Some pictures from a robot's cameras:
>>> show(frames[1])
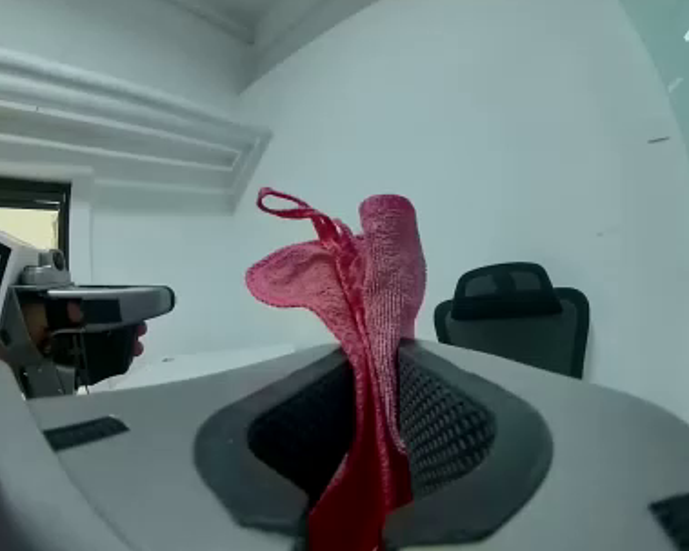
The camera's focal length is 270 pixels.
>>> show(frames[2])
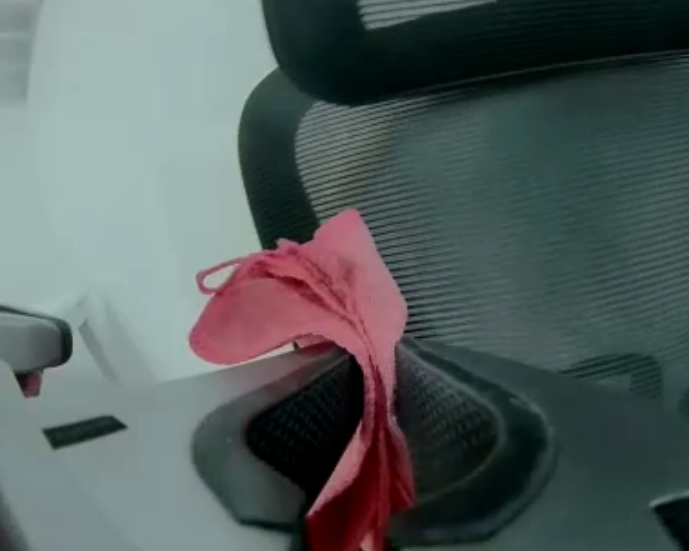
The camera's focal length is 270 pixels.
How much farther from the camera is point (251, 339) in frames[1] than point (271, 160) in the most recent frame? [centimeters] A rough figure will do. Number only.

176

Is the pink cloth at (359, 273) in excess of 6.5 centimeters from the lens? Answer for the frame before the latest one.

Yes.

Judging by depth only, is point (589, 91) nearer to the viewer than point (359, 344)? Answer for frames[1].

No.

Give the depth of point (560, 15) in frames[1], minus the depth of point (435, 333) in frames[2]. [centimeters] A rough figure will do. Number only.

39

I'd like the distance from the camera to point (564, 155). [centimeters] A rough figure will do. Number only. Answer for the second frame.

11

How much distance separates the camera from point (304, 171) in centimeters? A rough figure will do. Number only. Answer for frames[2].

20

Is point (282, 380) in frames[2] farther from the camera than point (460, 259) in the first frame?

No.

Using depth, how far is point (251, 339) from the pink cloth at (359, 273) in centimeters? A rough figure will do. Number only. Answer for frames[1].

201

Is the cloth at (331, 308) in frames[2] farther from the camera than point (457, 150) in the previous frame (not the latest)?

No.

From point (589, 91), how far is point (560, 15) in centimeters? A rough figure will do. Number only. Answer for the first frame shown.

37

